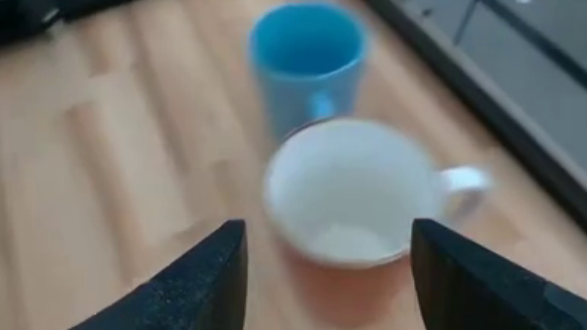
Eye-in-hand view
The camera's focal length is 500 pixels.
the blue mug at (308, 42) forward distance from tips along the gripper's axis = 32.2 cm
